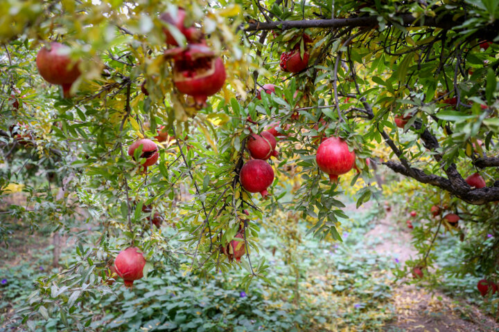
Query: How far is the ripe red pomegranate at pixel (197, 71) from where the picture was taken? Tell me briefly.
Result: Its depth is about 60.2 cm.
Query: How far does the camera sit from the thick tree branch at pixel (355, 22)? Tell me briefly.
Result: Maybe 92.0 cm.
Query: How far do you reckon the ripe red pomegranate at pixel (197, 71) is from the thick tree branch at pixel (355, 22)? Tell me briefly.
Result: The distance is about 52.5 cm.
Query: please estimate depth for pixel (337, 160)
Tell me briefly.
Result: That's 81.9 cm.
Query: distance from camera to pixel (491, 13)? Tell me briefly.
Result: Somewhere near 69.1 cm.
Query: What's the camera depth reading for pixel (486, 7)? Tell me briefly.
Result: The camera is 70.4 cm from pixel (486, 7).
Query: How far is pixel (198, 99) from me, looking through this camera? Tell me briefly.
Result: 62.0 cm.
